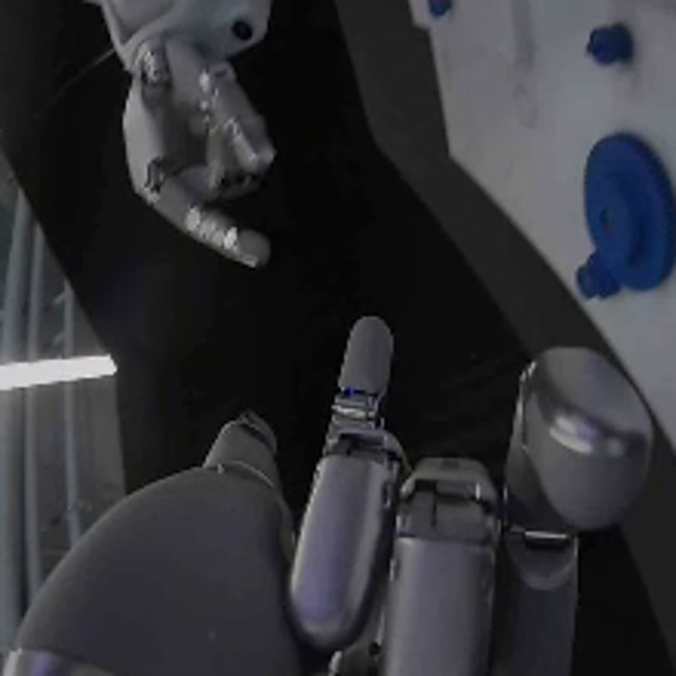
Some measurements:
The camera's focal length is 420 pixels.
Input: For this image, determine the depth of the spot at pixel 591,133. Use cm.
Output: 20.3 cm
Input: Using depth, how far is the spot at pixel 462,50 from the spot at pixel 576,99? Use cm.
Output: 12.4 cm
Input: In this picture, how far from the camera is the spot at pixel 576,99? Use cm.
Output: 20.5 cm
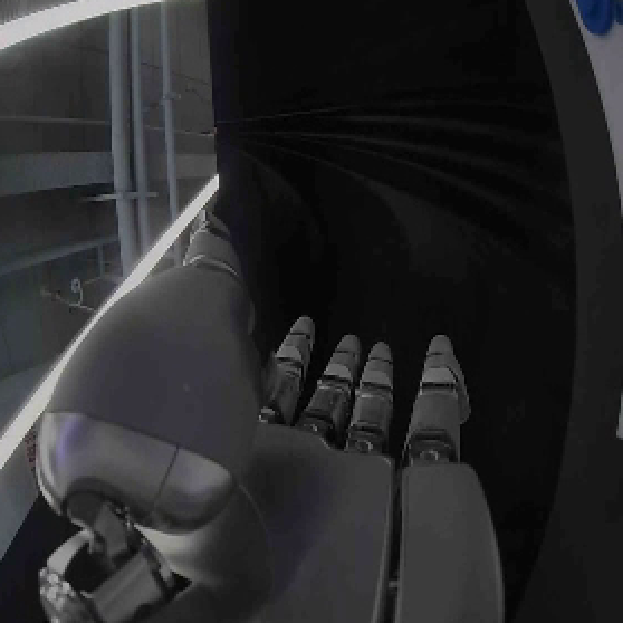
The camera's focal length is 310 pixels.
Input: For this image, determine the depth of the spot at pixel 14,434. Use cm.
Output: 89.6 cm
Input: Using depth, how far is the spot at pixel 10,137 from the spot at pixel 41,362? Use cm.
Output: 139.8 cm
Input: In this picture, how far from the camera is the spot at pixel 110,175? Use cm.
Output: 184.7 cm
